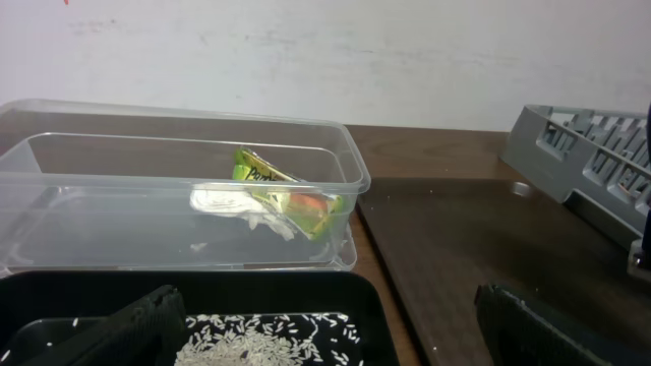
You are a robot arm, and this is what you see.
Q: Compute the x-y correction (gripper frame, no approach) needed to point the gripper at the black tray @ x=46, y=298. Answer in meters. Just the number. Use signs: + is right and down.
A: [-0.200, 0.104]
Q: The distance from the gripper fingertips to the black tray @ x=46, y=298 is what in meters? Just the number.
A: 0.247
